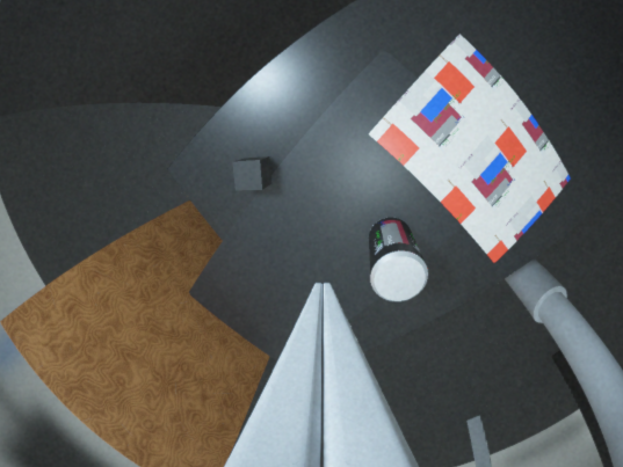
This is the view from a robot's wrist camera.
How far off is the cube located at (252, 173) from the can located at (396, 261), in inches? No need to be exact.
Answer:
9 in.
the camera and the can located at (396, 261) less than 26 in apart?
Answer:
Yes.
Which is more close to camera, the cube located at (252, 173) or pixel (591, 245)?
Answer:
The cube located at (252, 173).
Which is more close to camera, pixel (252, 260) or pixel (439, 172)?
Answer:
Pixel (439, 172).
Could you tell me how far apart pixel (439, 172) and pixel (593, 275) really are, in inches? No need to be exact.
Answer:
85 in.
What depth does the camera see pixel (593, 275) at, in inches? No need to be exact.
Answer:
46 in.
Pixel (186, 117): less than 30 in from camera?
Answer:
No.
